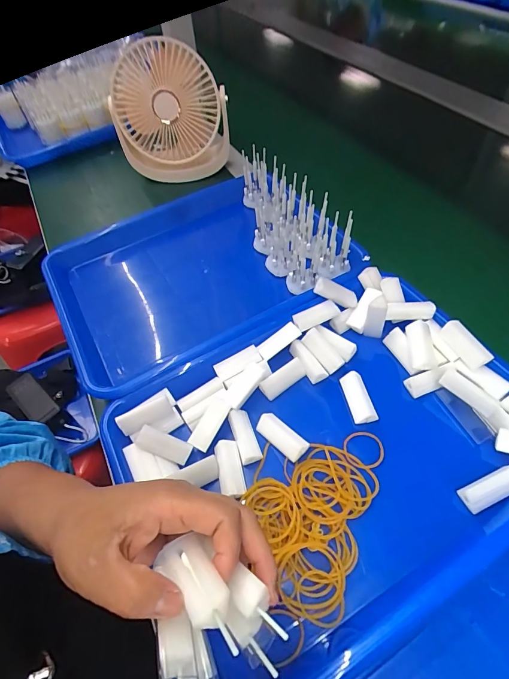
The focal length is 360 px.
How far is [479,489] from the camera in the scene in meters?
0.268

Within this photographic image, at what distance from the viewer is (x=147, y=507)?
0.197 metres

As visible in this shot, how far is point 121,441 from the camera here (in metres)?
0.304

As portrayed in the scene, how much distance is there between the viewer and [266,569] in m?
0.202

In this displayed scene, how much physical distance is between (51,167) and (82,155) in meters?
0.055

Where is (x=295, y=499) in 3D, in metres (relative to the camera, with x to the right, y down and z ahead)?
(0.032, 0.124, 0.280)

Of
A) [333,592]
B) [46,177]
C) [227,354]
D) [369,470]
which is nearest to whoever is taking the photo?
[333,592]

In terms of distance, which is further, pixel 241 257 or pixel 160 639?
pixel 241 257

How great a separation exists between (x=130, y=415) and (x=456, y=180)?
1.459 metres

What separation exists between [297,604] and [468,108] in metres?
1.338

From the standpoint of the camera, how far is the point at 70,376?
2.462ft

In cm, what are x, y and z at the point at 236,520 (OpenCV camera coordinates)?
(-1.0, 10.1, 20.1)

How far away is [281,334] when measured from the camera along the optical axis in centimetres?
35.9

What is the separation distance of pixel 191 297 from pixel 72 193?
32.1 centimetres

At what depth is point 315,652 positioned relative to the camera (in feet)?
0.763

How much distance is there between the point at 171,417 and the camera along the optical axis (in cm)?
32.3

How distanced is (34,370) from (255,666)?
28.02 inches

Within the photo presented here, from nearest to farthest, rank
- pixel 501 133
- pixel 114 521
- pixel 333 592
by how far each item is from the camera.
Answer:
pixel 114 521 → pixel 333 592 → pixel 501 133

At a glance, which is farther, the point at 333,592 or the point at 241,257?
the point at 241,257

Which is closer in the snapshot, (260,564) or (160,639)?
(160,639)

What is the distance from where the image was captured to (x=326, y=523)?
267 millimetres

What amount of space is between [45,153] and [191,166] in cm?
25.8

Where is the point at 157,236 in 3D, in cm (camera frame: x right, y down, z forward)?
(-13.3, -14.0, 49.1)
